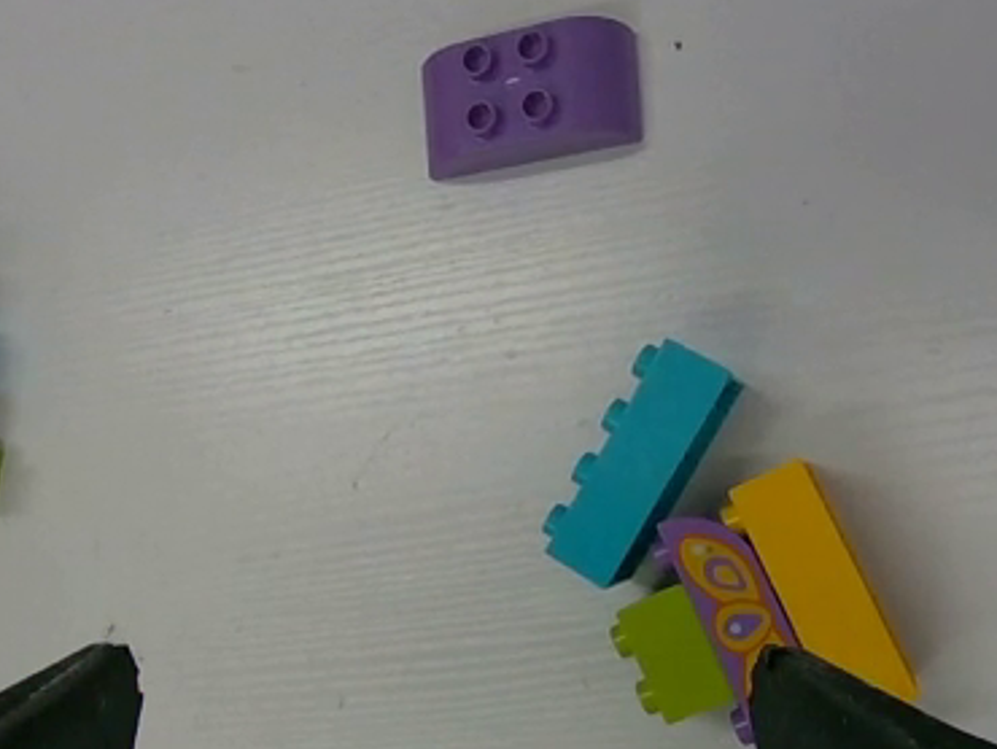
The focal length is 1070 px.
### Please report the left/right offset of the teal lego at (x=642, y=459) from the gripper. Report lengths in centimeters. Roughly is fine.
5 to the right

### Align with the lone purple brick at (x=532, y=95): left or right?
right

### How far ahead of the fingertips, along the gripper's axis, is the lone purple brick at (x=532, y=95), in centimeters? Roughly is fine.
19

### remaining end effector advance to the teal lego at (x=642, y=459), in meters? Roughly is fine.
0.10

